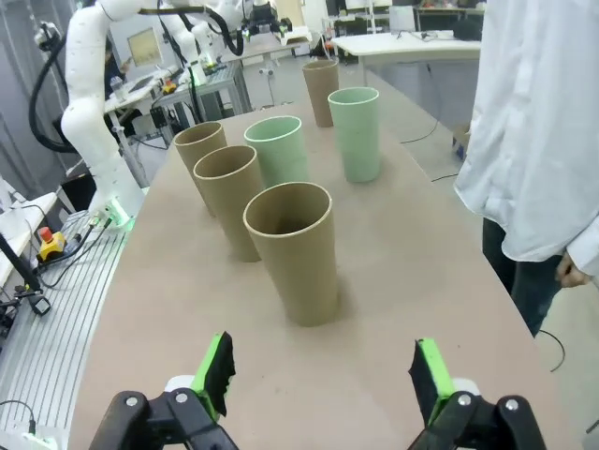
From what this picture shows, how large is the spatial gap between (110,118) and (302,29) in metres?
1.58

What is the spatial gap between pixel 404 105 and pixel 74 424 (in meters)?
3.57

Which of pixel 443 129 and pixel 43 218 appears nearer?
pixel 43 218

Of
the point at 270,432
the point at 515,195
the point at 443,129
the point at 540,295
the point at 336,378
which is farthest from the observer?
the point at 443,129

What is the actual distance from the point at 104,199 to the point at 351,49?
146.6 cm

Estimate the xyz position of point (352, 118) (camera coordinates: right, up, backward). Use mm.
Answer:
(87, 192, -526)

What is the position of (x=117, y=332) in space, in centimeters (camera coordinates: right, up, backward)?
(-27.8, -14.8, -44.8)

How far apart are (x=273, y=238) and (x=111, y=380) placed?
1.044ft

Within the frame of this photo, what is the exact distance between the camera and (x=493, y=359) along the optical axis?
31.6 centimetres

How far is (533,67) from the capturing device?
1.254 ft

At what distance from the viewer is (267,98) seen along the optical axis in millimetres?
3952

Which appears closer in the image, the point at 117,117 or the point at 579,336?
the point at 579,336

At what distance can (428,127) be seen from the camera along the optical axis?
2750 millimetres

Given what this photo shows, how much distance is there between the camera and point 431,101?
10.785 ft

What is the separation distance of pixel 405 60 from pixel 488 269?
157.3 centimetres

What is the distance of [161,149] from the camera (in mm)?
2480

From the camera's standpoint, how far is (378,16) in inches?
170.86

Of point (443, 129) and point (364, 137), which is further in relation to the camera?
point (443, 129)

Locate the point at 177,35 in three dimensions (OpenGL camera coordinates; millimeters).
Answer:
(-883, 1449, -2024)

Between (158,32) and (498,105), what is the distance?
3009mm

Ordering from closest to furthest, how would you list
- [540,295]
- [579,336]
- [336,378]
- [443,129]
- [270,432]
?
[270,432] → [336,378] → [540,295] → [579,336] → [443,129]

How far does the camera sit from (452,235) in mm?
473

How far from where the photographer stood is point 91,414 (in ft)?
1.12
